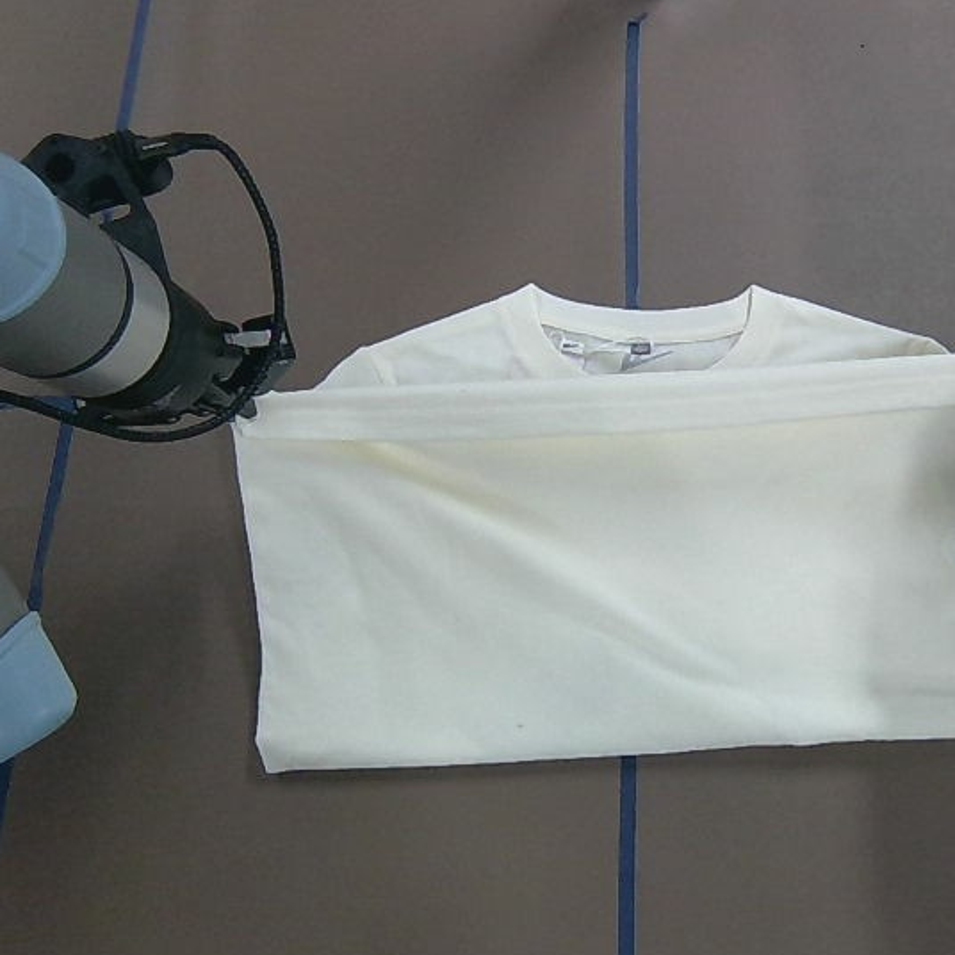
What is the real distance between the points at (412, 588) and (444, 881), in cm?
18.8
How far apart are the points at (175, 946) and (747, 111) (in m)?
0.73
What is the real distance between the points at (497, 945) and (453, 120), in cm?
62.5
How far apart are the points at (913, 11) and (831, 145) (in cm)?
15.6
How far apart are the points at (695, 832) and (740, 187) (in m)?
0.50
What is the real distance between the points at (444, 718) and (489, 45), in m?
0.57
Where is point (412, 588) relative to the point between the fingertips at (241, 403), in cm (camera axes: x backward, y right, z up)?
-3.7, 10.0, -11.7
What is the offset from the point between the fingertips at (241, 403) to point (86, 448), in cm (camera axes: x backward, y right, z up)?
-10.4, -14.5, -1.9
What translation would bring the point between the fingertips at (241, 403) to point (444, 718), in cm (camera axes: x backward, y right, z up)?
-1.7, 12.5, -20.0
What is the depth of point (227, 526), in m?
0.86
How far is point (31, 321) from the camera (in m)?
0.49
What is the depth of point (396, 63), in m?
1.01
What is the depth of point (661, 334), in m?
0.91
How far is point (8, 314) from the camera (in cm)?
47.9
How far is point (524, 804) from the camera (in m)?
0.80
